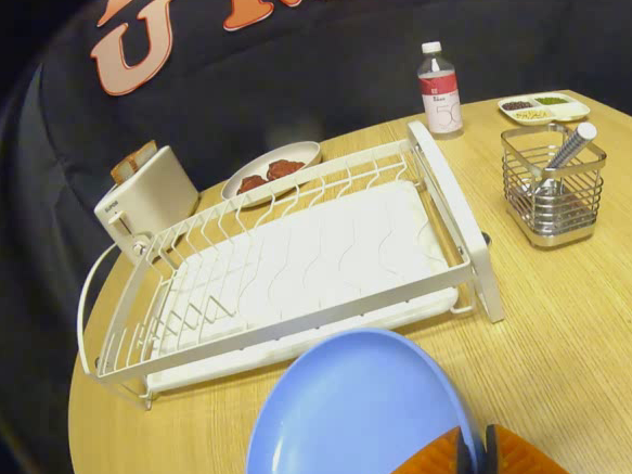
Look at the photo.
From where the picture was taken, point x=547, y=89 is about 0.647 m away.
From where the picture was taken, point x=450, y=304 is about 0.226 m away.
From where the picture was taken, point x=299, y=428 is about 0.204 m away.
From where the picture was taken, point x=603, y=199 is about 0.281 m away.
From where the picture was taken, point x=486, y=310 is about 0.236 m away.
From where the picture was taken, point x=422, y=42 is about 0.635 m away.
